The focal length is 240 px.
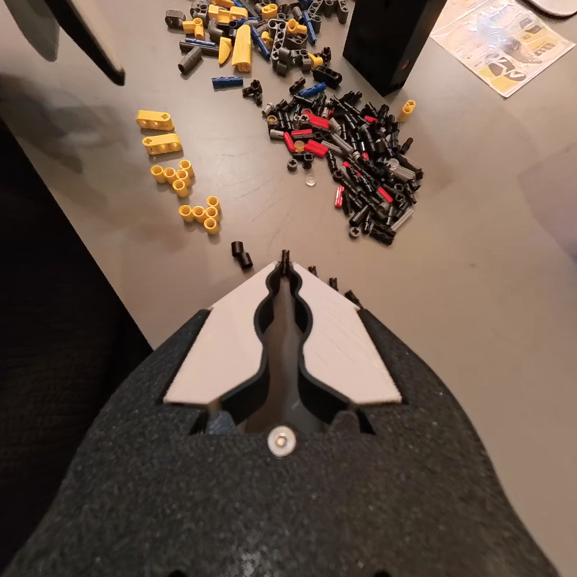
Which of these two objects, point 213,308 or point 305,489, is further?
point 213,308

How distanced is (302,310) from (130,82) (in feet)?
0.73

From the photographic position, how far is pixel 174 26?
0.20 metres

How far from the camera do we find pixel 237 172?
172 millimetres

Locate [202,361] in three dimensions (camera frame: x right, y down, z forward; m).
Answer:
(-0.027, 0.022, 0.075)

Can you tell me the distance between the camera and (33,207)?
152 mm

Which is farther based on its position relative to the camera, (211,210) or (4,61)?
(4,61)

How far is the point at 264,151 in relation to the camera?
0.18 metres

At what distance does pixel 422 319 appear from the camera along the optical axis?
0.510 feet

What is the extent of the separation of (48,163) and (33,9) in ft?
0.25

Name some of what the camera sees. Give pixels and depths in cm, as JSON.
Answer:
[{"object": "grey table", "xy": [468, 312], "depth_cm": 15.9}, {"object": "small black pin", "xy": [285, 256], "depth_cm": 15.4}]

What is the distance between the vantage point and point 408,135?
0.642ft

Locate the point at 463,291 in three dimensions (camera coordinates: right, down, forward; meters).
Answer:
(0.118, 0.002, 0.163)

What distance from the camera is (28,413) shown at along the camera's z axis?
0.12 metres

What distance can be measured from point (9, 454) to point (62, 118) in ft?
0.68

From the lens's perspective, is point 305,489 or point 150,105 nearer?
point 305,489

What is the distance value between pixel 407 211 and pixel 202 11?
23.6 centimetres

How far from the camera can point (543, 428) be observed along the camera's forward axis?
143 mm
